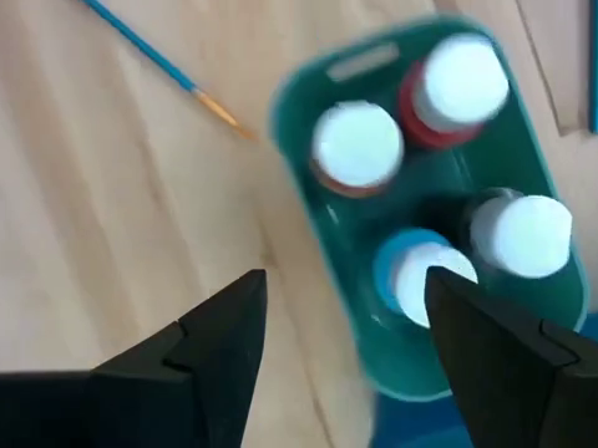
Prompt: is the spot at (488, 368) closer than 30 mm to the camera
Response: no

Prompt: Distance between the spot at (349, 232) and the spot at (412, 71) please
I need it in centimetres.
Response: approx. 10.2 cm

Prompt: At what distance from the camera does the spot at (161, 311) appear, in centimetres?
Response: approx. 24.3 cm

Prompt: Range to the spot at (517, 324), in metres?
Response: approx. 0.071 m

